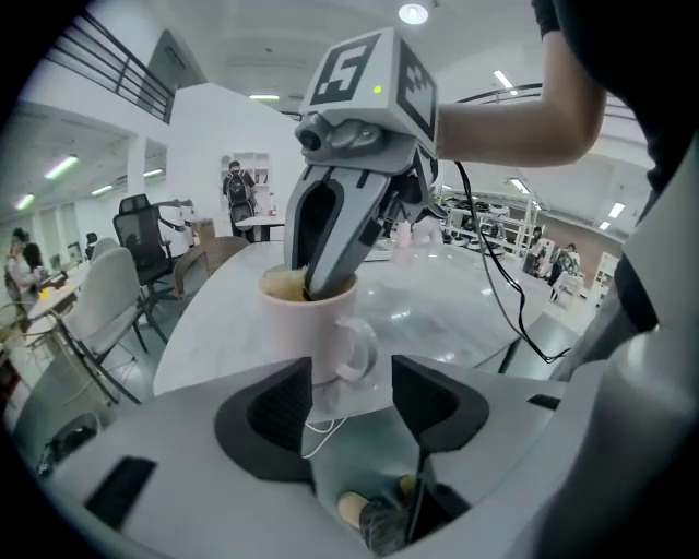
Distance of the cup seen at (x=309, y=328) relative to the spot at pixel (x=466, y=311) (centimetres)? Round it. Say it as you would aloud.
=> twenty-nine centimetres
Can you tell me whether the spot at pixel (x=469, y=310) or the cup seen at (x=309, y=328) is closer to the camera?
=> the cup seen at (x=309, y=328)
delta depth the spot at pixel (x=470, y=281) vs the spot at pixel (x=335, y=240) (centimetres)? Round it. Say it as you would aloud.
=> twenty-eight centimetres
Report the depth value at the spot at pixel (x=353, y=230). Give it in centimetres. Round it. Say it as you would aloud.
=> eleven centimetres
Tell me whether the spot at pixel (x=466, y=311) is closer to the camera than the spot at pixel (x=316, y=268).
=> no
